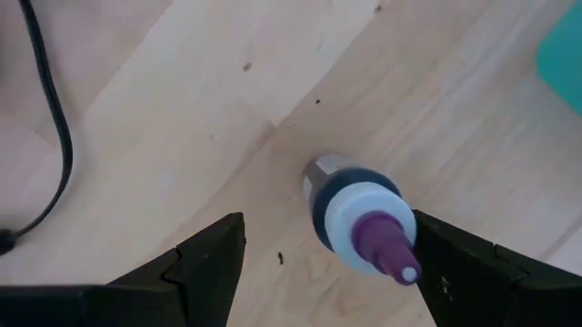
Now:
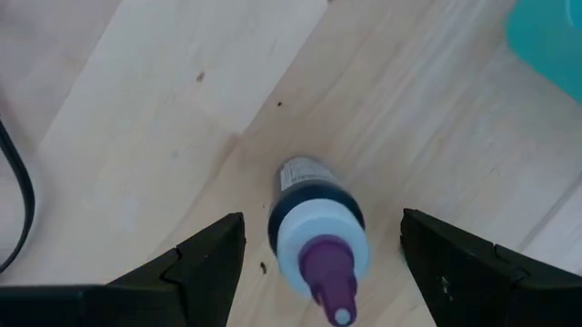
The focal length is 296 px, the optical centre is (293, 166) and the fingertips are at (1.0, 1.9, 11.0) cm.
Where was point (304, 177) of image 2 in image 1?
[347, 164]
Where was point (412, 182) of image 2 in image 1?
[436, 189]
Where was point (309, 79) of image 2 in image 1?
[349, 81]
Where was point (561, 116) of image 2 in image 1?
out of view
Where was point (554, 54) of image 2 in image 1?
out of view
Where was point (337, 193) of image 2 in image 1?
[381, 179]
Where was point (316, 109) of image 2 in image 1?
[352, 111]
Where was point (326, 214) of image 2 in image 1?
[377, 192]
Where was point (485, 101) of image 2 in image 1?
[511, 123]
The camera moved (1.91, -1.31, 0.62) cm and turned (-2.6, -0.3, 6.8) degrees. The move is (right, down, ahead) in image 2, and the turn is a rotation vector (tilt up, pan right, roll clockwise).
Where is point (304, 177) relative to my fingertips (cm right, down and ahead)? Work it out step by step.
Match in image 1: (347, 164)
Lens distortion: small
Without the rotation = (347, 164) rotated by (2.6, 0.3, -6.8) degrees = (347, 144)
Disparity in x = 347 - 304 = 43 px
Pixels from centre = 347 - 293 = 54 px
Depth = (focal length * move right - pixels from centre * move ahead) / disparity = (296 * 1.91 - 54 * 0.62) / 43 = (565.36 - 33.48) / 43 = 531.88 / 43 = 12.4 cm
Right of the camera = (x - centre x) * depth / focal length = (304 - 293) * 12.4 / 296 = 0.5 cm
Down from the camera = (y - centre y) * depth / focal length = (177 - 166) * 12.4 / 296 = 0.5 cm
Offset = (right, down, depth) - fingertips = (0.5, 0.5, 12.4) - (1.0, 1.9, 11.0) = (-0.5, -1.4, 1.4) cm
Between the fingers? no
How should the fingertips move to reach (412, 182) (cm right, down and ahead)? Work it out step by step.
Match in image 1: (436, 189)
Lens distortion: small
Without the rotation = (436, 189) rotated by (2.6, 0.3, -6.8) degrees = (439, 158)
Disparity in x = 439 - 412 = 27 px
Pixels from centre = 439 - 293 = 146 px
Depth = (focal length * move right - pixels from centre * move ahead) / disparity = (296 * 1.91 - 146 * 0.62) / 27 = (565.36 - 90.52) / 27 = 474.84 / 27 = 17.6 cm
Right of the camera = (x - centre x) * depth / focal length = (412 - 293) * 17.6 / 296 = 7.1 cm
Down from the camera = (y - centre y) * depth / focal length = (182 - 166) * 17.6 / 296 = 1.0 cm
Offset = (right, down, depth) - fingertips = (7.1, 1.0, 17.6) - (1.0, 1.9, 11.0) = (6.1, -0.9, 6.6) cm
Between the fingers? no
